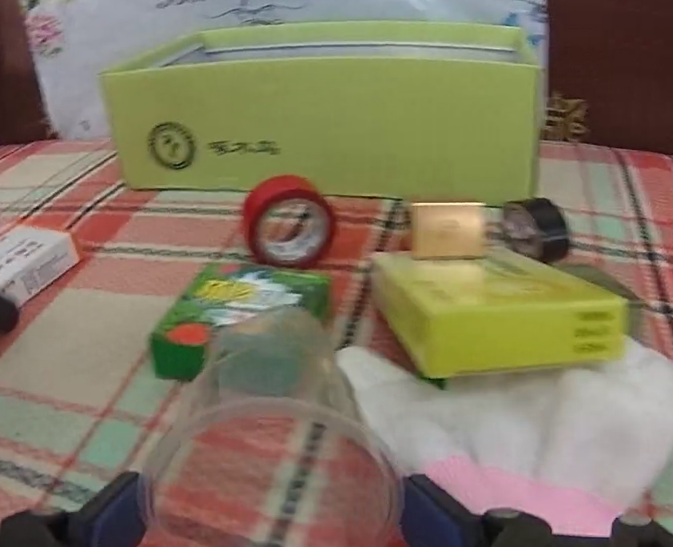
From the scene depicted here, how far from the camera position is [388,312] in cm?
22.8

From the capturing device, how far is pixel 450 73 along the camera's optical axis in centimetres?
31.3

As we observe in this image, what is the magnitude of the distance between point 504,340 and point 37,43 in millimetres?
561

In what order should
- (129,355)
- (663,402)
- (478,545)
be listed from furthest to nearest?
(129,355)
(663,402)
(478,545)

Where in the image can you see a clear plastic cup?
[270, 452]

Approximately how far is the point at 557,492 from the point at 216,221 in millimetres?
256

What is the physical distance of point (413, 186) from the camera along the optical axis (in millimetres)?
358

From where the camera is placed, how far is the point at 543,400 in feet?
0.58

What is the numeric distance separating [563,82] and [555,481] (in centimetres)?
37.9

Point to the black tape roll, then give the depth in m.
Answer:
[534, 225], 0.290 m

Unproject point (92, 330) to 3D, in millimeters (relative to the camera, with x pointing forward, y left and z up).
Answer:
(269, 118, -26)

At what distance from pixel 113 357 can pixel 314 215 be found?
11.9 cm

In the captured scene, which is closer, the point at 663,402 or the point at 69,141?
the point at 663,402

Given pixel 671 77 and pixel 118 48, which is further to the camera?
pixel 118 48

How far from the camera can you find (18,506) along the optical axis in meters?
0.17

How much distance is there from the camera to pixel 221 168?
1.255ft

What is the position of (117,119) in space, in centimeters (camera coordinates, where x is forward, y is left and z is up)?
(37.9, 14.6, 10.8)

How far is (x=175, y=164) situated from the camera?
0.39 m

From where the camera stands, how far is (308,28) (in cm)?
46.9

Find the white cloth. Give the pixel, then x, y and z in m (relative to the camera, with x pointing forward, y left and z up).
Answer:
(534, 413), at (0.177, -0.063, -0.042)

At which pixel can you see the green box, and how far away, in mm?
(326, 105), 342 mm
